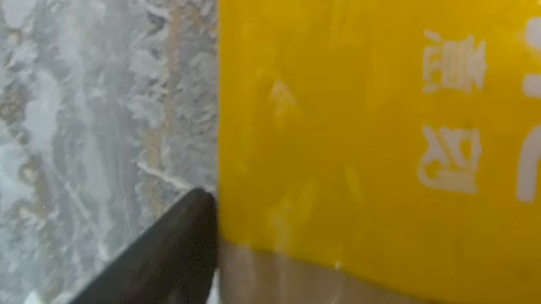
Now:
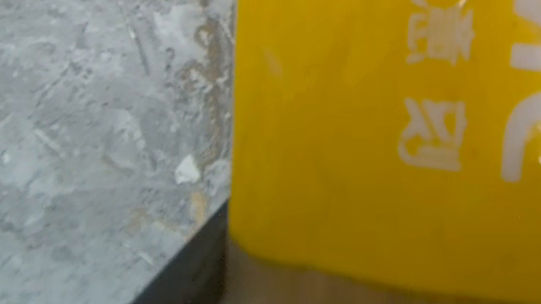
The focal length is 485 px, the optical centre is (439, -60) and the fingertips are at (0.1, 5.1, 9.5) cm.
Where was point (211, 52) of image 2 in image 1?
[39, 188]
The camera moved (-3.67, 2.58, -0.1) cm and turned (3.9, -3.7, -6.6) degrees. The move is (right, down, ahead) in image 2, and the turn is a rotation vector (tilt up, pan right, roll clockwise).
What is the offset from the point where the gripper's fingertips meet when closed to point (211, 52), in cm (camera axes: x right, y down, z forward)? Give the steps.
Same point in image 1: (39, 188)
Lens distortion: small
With the camera's turn undone = (39, 188) rotated by (-3.9, 3.7, 6.6) degrees = (50, 171)
Parallax in x = 50 − 211 = -161 px
Pixels from centre = 50 − 439 = -389 px
Depth = (focal length × move right − pixels from centre × move ahead) / parallax = (485 × (-3.67) − (-389) × (-0.1)) / (-161) = (-1779.95 − 38.9) / (-161) = -1818.85 / (-161) = 11.3 cm
Right of the camera ≈ -5.3 cm
Down from the camera ≈ 2.4 cm
From the fingertips = (right, down, depth) − fingertips = (-5.3, 2.4, 11.3) − (0.1, 5.1, 9.5) = (-5.4, -2.7, 1.8) cm
If I closed now, would that point be between the fingertips? no
